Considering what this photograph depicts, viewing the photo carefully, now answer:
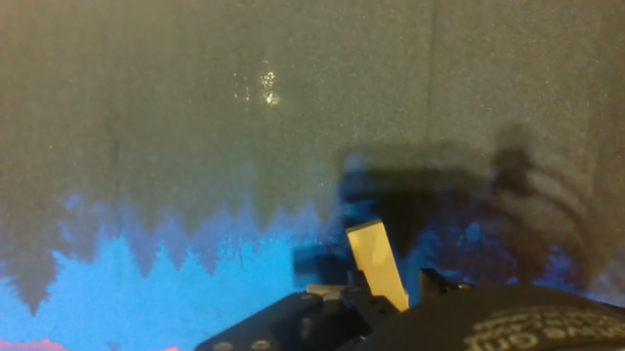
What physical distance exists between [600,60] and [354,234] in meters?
0.22

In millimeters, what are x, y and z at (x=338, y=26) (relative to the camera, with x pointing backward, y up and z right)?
(-317, 108, 14)

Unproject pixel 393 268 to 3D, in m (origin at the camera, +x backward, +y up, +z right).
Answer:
(-0.292, -0.060, 0.049)

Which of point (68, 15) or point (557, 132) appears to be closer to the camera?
point (68, 15)

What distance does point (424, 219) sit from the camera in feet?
1.10

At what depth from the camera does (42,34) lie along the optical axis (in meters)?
0.31

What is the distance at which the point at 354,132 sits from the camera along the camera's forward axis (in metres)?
0.33

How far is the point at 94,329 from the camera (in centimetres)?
33.5

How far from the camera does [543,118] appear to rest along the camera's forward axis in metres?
0.33

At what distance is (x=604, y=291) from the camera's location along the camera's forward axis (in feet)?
1.13

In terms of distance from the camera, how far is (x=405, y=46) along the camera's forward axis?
320 mm

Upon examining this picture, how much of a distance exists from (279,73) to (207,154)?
0.08 m

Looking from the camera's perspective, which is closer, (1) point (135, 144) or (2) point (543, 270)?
(1) point (135, 144)

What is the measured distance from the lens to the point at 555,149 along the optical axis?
332 millimetres

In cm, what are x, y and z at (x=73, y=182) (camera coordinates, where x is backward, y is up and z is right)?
(-32.2, -0.4, -17.8)

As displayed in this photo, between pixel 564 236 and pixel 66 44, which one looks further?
pixel 564 236

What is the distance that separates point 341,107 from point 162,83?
12.9 cm

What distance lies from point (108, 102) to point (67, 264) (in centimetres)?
12.4

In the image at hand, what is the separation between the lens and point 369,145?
327 mm

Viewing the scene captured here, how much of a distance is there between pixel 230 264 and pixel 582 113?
11.25 inches

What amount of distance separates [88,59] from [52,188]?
0.10 m
